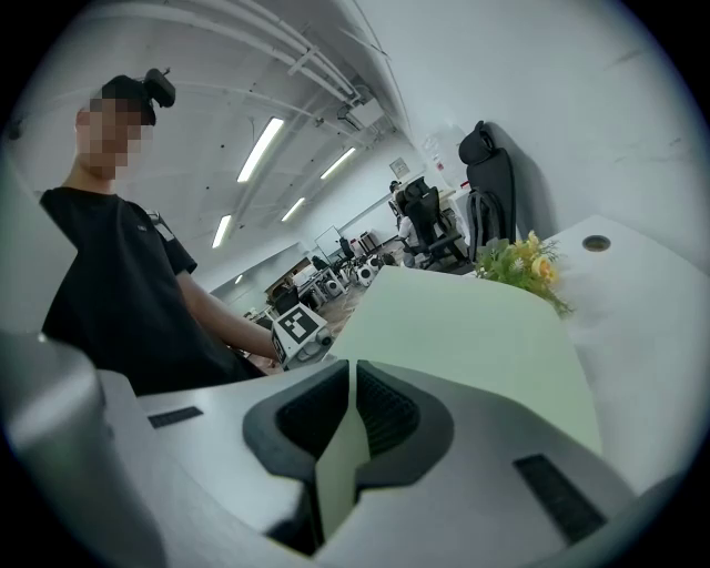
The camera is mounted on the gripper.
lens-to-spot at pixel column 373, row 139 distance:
4.1 m
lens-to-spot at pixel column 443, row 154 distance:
0.9 m
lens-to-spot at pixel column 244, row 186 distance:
3.0 m
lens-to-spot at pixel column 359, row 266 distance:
3.3 m
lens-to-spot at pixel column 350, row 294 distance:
3.5 m
